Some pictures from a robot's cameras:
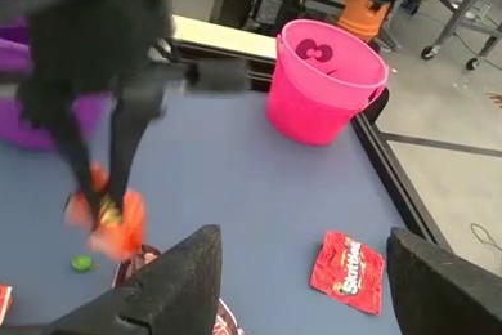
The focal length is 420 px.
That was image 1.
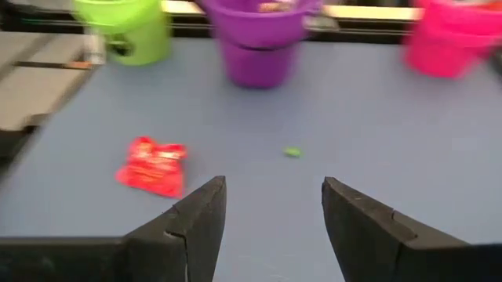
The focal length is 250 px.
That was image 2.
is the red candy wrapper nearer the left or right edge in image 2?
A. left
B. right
A
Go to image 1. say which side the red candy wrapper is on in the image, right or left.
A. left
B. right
B
